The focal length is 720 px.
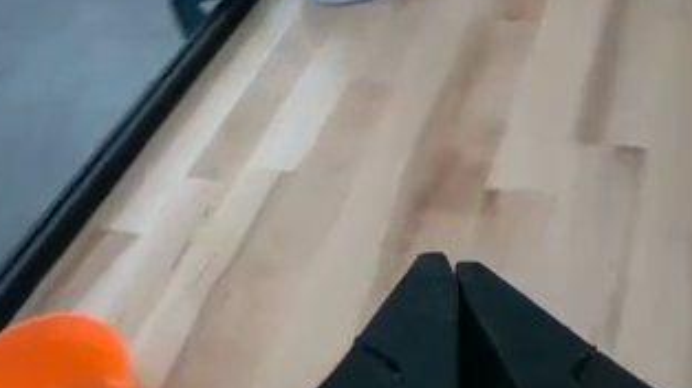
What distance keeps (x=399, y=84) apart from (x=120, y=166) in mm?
215

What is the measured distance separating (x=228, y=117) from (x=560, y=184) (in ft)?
0.862

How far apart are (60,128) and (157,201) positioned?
1.886 m

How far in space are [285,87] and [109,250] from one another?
0.587 feet

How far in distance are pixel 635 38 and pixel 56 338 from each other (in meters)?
0.414

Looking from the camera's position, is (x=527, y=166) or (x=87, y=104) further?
(x=87, y=104)

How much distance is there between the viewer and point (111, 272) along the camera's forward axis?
0.475m

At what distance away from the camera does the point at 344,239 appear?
1.434ft

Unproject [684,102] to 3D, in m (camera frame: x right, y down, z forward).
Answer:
(0.213, -0.057, 0.432)

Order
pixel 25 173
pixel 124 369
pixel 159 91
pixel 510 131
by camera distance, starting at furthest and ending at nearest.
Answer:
pixel 25 173 > pixel 159 91 > pixel 510 131 > pixel 124 369

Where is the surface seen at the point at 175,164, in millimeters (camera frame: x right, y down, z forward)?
(-124, -22, 533)

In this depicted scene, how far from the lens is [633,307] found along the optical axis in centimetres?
35.0

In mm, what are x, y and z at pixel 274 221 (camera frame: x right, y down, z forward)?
(-45, 17, 465)

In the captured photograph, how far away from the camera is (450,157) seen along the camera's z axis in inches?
18.05

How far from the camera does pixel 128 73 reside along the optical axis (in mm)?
2336

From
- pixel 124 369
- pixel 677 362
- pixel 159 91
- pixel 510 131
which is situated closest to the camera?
pixel 677 362

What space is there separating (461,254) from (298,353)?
0.105 metres

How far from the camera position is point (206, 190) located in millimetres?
504

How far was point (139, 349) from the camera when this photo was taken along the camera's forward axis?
16.66 inches

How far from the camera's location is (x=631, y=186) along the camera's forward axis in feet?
1.313

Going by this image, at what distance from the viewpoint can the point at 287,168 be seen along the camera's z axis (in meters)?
0.495

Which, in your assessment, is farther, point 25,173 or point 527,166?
point 25,173
